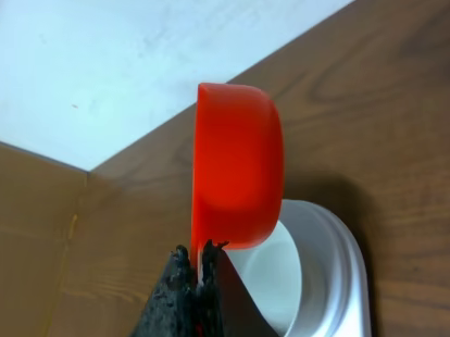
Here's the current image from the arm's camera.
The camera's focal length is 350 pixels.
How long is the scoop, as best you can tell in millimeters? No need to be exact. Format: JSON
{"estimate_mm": 51}

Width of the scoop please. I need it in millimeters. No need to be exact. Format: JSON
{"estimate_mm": 27}

